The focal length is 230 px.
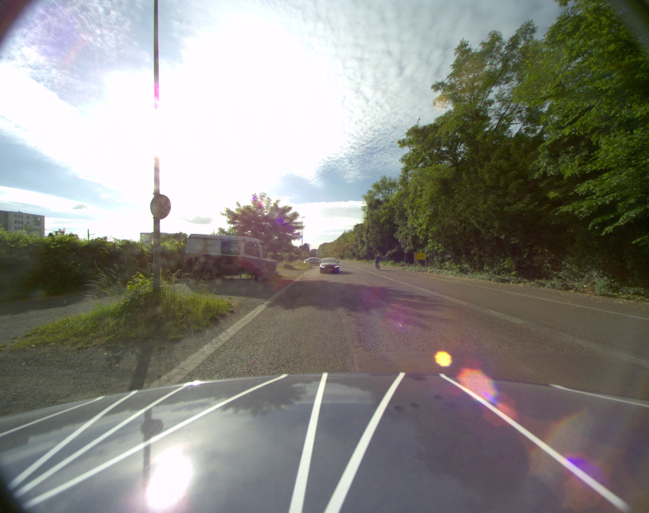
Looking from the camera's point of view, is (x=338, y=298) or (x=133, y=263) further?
(x=133, y=263)

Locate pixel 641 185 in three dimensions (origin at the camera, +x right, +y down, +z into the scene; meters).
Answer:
(8.44, -1.96, 6.09)

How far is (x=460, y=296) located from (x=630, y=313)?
3.95m

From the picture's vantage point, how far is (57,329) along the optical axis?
443 centimetres

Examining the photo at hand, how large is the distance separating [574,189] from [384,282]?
908cm

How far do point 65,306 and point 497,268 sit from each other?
17939mm

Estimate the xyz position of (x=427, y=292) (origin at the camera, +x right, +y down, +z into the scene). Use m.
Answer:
(4.41, 1.47, 9.92)

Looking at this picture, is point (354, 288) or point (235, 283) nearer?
point (354, 288)

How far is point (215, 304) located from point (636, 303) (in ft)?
40.0

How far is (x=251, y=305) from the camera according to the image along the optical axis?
7.87m

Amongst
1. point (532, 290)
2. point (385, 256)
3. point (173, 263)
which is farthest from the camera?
point (385, 256)

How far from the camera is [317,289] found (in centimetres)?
1148

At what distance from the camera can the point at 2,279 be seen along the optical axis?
21.4 ft

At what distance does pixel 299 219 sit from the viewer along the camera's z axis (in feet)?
54.1

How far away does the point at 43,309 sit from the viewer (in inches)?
247

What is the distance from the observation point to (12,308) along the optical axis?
620cm

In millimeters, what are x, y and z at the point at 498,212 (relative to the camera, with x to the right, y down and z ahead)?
(6613, -1761, 8713)

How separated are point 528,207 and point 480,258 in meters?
6.23

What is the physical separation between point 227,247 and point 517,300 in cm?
1534

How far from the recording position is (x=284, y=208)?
15.5m

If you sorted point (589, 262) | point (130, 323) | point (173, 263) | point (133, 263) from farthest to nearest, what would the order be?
point (173, 263) → point (133, 263) → point (589, 262) → point (130, 323)

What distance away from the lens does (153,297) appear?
514cm
